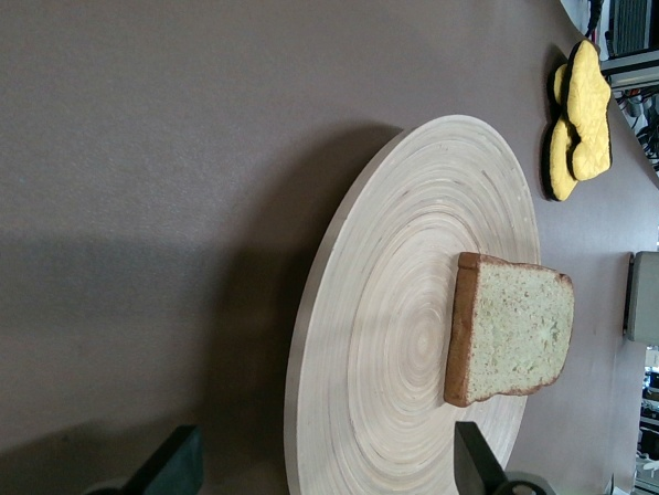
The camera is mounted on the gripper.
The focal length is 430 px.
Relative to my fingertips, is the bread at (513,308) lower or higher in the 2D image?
The bread at (513,308) is higher in the 2D image.
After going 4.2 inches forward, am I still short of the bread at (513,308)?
yes
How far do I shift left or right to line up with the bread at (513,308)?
Approximately 5.4 inches right.
